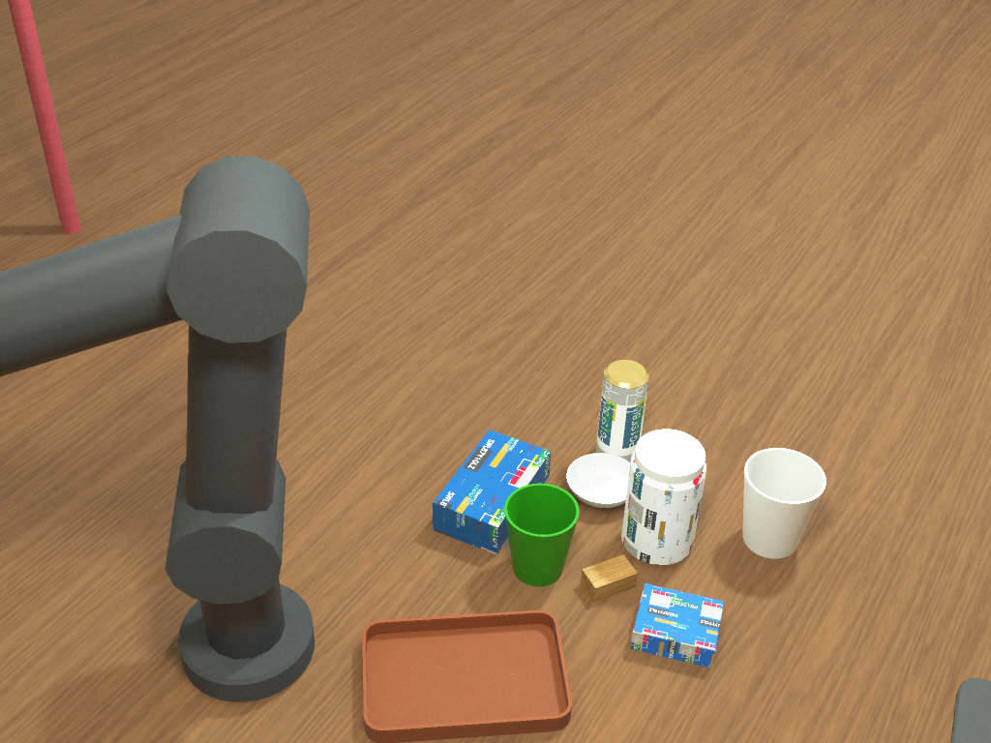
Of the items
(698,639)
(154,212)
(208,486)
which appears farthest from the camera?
(154,212)

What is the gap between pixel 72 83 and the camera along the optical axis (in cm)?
227.0

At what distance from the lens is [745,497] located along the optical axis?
1.332 meters

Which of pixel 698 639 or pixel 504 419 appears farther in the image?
pixel 504 419

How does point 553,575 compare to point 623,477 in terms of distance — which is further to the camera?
point 623,477

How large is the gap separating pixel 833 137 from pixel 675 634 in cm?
124.1

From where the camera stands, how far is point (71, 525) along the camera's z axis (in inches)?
54.04

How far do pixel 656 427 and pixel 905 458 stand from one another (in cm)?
31.1

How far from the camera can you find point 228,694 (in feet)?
3.865

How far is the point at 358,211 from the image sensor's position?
6.331ft

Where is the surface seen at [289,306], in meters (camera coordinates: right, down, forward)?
(-0.157, -0.050, 0.910)

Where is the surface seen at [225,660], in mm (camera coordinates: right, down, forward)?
(-269, 287, 1187)

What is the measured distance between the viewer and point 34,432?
4.906 feet

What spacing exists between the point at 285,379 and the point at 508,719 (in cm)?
61.5

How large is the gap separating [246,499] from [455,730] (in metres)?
0.312

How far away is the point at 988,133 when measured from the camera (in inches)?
86.37

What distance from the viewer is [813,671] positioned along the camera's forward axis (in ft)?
4.052
